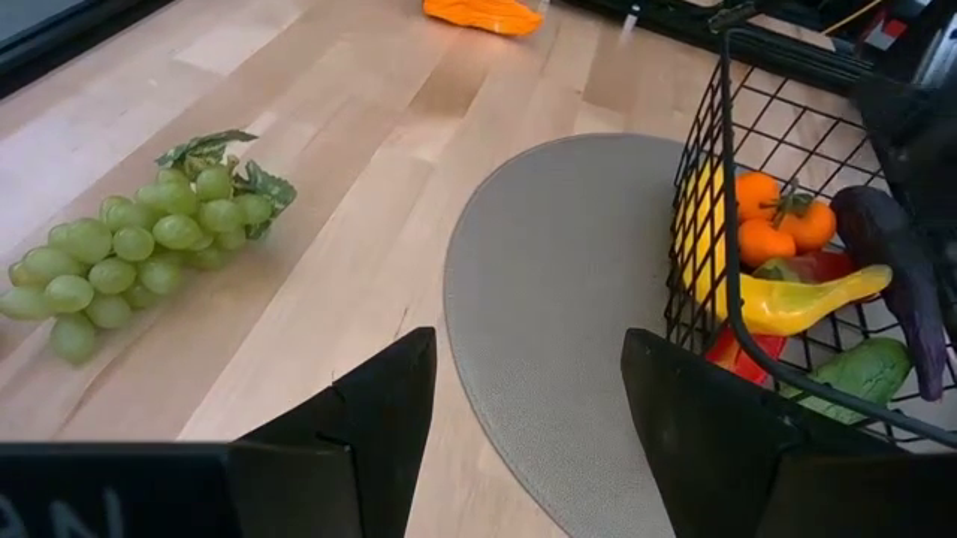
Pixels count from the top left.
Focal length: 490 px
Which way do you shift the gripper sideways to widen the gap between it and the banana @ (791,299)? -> left
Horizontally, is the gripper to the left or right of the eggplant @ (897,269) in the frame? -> left
